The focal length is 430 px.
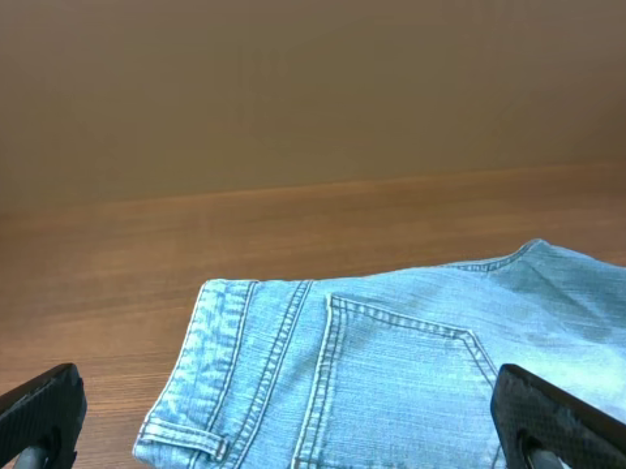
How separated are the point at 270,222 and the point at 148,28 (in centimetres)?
27.9

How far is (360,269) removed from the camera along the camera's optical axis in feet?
1.423

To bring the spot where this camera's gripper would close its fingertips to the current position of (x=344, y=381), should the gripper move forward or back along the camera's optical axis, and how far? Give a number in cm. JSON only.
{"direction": "forward", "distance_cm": 18.7}

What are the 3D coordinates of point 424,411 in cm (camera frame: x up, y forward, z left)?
(-11.0, 26.6, -6.9)

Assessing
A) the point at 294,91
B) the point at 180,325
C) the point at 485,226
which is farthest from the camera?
the point at 294,91

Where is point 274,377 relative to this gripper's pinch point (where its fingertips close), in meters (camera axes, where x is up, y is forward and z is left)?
(-0.060, 0.183, 0.020)

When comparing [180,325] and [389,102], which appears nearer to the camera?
[180,325]

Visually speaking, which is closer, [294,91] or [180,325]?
[180,325]

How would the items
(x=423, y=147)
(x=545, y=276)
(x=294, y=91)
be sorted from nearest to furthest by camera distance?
(x=545, y=276) → (x=294, y=91) → (x=423, y=147)

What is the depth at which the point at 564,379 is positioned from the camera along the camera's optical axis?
28.2 centimetres

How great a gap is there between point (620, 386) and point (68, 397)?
32.1 centimetres

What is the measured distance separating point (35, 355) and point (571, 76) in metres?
0.698

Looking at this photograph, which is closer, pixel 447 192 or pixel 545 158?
pixel 447 192

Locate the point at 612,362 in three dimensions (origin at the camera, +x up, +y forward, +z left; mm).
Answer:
(-88, 296, -204)

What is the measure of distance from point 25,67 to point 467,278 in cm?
57.2

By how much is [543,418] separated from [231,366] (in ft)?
0.747

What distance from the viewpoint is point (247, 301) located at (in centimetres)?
31.1

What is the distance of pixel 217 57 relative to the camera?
0.526 meters

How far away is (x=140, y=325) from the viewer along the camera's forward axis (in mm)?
375

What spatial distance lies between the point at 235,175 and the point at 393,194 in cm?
22.6

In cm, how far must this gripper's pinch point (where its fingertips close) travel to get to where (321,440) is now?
17.5

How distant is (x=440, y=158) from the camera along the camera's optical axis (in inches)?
24.45

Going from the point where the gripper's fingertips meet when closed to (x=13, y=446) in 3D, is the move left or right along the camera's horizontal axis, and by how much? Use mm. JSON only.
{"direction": "left", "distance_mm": 46}

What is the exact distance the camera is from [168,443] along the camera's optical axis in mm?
229

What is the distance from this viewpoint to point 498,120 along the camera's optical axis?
0.599m

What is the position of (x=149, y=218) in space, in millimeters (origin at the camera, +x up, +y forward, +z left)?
(22, 563, 222)

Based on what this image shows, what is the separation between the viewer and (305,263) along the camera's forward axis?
44.8cm
